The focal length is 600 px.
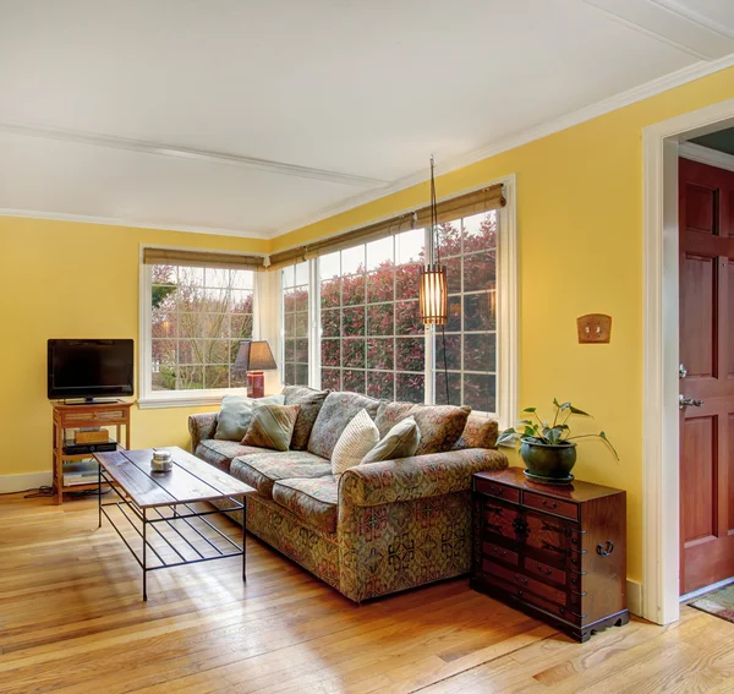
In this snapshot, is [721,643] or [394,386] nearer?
[721,643]

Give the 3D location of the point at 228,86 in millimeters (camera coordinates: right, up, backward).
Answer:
(-615, 1155, -2650)

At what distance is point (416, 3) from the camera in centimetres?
201

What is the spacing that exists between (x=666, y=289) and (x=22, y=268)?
4.90 metres

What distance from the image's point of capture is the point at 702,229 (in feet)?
9.97

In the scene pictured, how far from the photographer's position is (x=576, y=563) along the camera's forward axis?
2.53m

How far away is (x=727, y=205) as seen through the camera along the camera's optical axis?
10.3 feet

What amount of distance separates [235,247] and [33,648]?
427 cm

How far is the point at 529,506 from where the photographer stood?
276cm

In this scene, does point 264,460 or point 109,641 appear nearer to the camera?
point 109,641

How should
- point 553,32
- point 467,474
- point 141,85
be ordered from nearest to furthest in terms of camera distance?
1. point 553,32
2. point 141,85
3. point 467,474

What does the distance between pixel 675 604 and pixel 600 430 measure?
83 cm

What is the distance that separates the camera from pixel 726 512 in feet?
10.2

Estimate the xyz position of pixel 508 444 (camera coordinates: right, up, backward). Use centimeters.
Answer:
(80, -55, -337)

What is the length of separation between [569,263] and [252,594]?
2.32 m

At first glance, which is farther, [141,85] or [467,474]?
[467,474]

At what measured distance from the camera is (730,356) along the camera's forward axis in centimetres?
316

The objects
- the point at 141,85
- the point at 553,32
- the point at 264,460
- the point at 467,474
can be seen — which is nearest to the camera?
the point at 553,32

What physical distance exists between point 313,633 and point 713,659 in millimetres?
1627

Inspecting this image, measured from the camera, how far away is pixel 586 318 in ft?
9.78

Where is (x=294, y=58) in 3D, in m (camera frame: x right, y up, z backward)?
(-0.29, 1.16, -2.39)

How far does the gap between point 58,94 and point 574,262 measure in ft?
8.51

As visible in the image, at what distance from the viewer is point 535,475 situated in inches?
115
